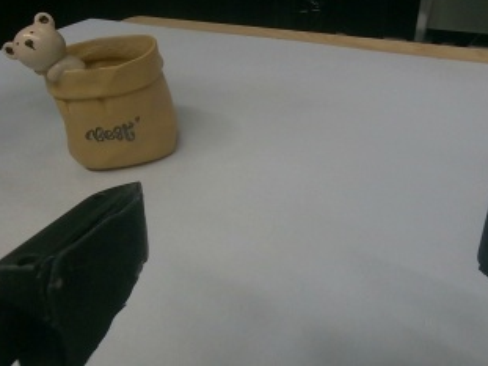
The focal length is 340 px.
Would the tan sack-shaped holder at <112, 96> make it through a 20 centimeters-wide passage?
Yes

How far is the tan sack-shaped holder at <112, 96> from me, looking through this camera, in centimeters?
22.0 centimeters

